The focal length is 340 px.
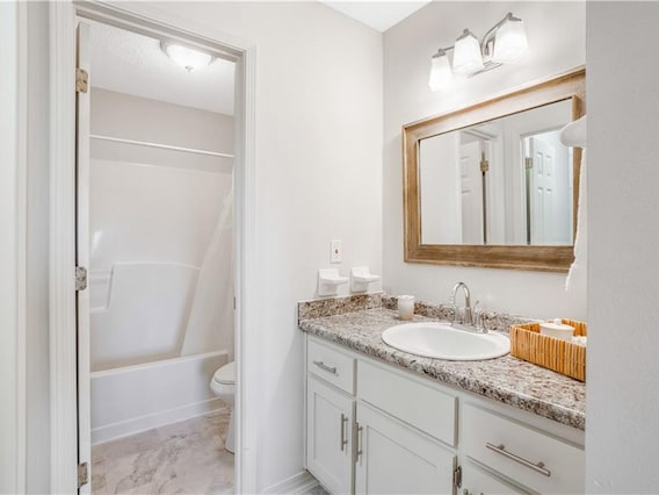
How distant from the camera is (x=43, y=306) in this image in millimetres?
1160

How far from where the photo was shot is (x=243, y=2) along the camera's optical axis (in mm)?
1485

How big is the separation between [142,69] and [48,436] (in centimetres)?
221

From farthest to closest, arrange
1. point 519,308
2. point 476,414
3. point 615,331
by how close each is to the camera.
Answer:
1. point 519,308
2. point 476,414
3. point 615,331

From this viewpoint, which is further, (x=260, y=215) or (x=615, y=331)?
(x=260, y=215)

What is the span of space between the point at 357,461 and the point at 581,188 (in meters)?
1.25

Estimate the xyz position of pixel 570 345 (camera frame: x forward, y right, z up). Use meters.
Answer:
(0.95, 0.68, -0.28)

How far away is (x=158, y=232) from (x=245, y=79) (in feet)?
5.92

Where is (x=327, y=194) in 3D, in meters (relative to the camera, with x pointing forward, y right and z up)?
(1.77, -0.01, 0.27)

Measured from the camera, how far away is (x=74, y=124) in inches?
47.5

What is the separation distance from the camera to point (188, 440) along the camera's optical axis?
2.13 m

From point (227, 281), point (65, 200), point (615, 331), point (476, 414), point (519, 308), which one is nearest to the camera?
point (615, 331)

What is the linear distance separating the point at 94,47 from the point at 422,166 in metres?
2.08

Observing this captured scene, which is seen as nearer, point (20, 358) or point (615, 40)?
point (615, 40)

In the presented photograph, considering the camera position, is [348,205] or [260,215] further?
[348,205]

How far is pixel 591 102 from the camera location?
397mm

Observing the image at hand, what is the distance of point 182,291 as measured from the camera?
286 cm

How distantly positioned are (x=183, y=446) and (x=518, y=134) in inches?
96.4

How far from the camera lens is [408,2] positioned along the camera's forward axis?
1.75m

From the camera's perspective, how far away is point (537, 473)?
2.73 ft

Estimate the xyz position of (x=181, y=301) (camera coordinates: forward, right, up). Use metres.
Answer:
(2.85, -1.23, -0.45)

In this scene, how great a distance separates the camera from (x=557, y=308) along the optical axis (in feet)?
4.20

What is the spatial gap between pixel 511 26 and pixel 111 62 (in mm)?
2357
